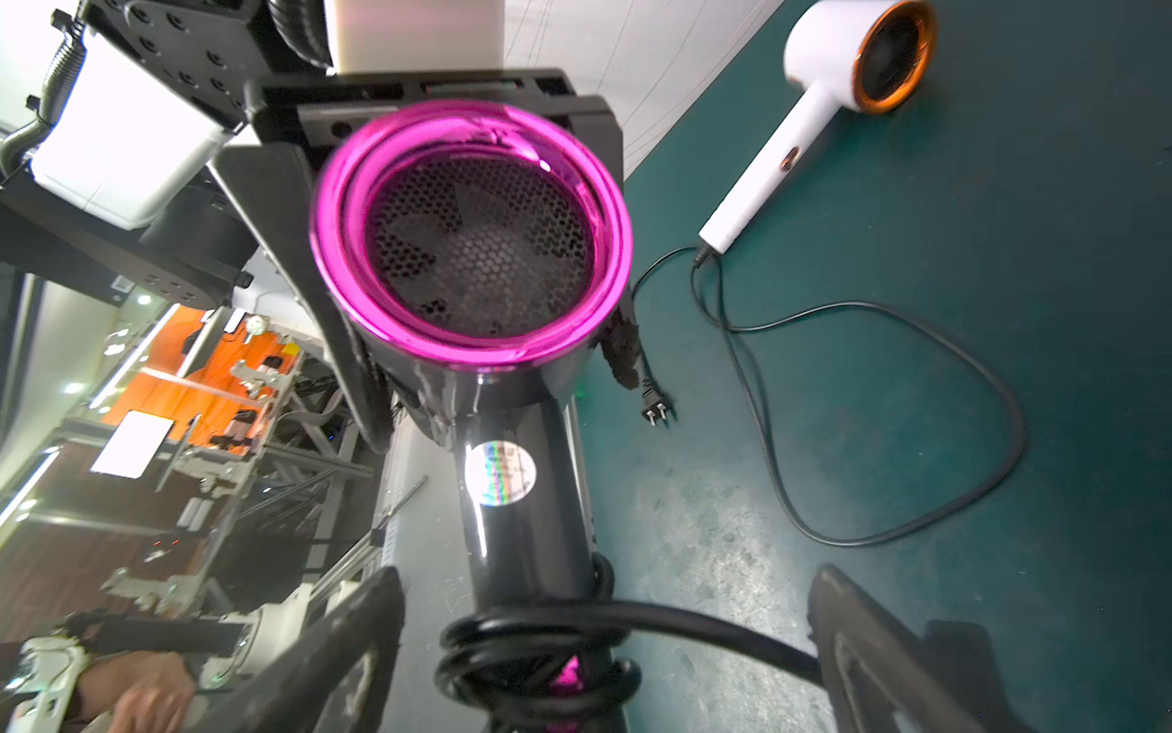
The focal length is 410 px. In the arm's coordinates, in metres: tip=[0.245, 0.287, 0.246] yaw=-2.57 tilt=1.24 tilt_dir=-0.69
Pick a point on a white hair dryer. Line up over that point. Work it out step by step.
White hair dryer: at (860, 47)
Where the gripper would land: (602, 592)
Offset right in the image ~ 0.147 m
Offset up in the image ~ 0.379 m
Image right, in the arm's axes = (cos(yaw), sin(yaw)) = (cos(-2.57), sin(-2.57)) = (-0.841, -0.541)
Image up, in the arm's axes = (-sin(yaw), cos(yaw)) = (0.541, -0.841)
Move = offset right * image right + offset up * image up = 0.147 * (-0.841, -0.541) + 0.379 * (0.541, -0.841) = (0.081, -0.398) m
Goal = tip + move = (0.245, 0.287) + (0.081, -0.398) = (0.326, -0.111) m
Length of the move = sqrt(0.081**2 + (-0.398)**2) = 0.406 m
Lined up before the move (within 0.02 m)? 0.406 >= 0.02, so no
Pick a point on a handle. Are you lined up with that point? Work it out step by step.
Handle: at (815, 108)
Where the gripper would land: (602, 592)
Offset right in the image ~ 0.105 m
Offset up in the image ~ 0.394 m
Image right, in the arm's axes = (cos(yaw), sin(yaw)) = (cos(-2.57), sin(-2.57)) = (-0.841, -0.541)
Image up, in the arm's axes = (-sin(yaw), cos(yaw)) = (0.541, -0.841)
Move = offset right * image right + offset up * image up = 0.105 * (-0.841, -0.541) + 0.394 * (0.541, -0.841) = (0.125, -0.388) m
Goal = tip + move = (0.245, 0.287) + (0.125, -0.388) = (0.370, -0.101) m
Length of the move = sqrt(0.125**2 + (-0.388)**2) = 0.408 m
Lined up (within 0.02 m)? 0.408 >= 0.02, so no
